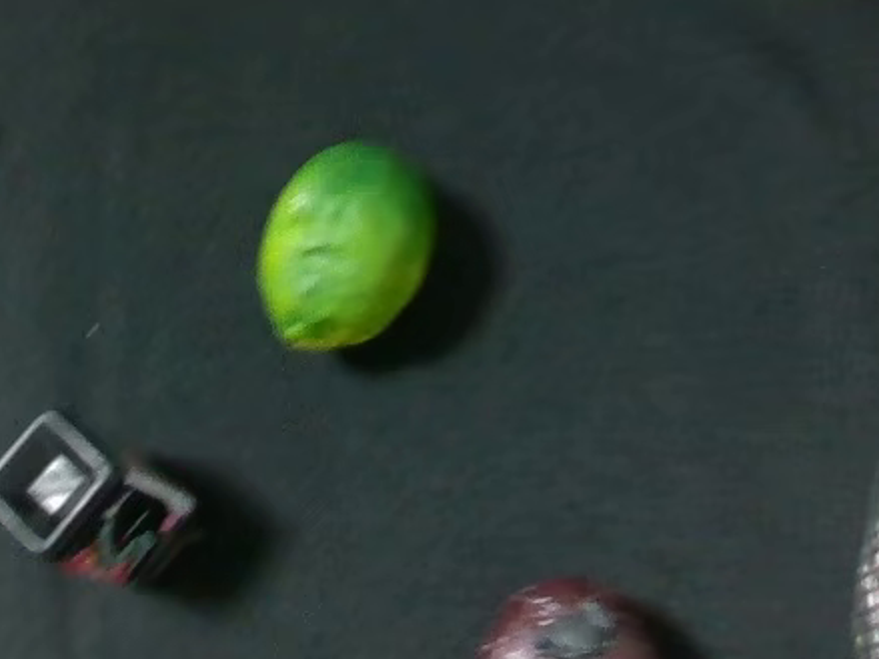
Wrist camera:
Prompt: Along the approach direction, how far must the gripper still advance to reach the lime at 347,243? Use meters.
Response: About 0.319 meters along the axis.

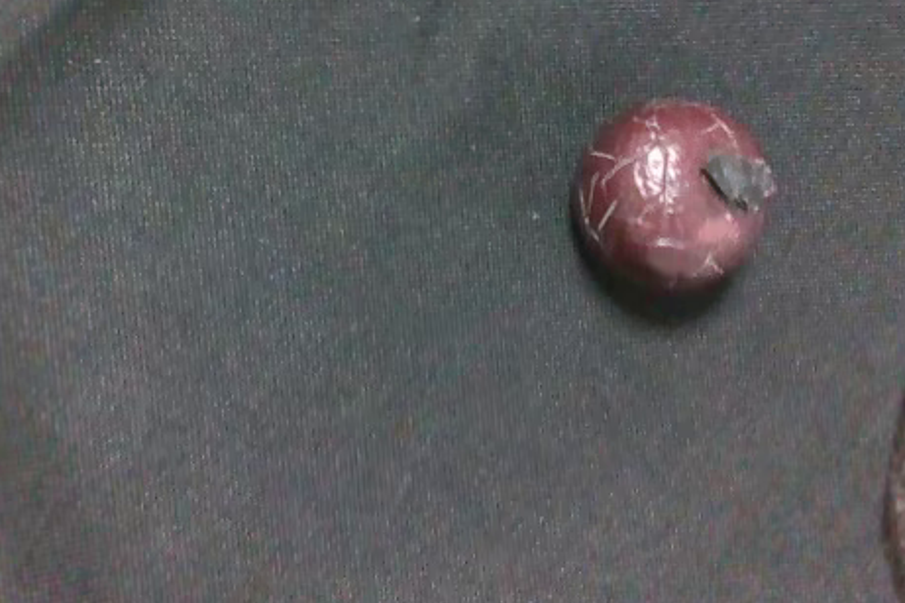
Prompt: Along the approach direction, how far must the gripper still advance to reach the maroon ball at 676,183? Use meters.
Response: About 0.225 meters along the axis.

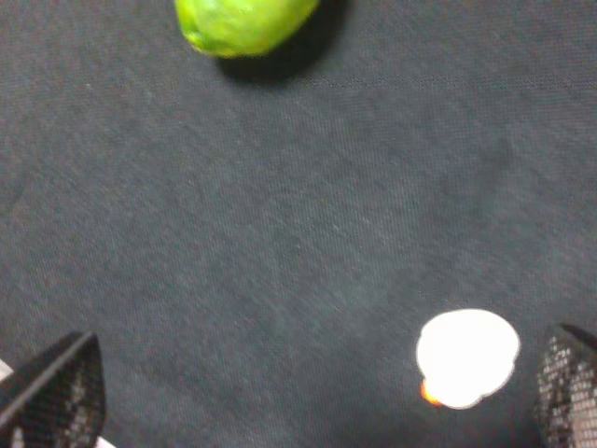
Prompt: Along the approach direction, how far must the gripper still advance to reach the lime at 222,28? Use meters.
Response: About 0.151 meters along the axis.

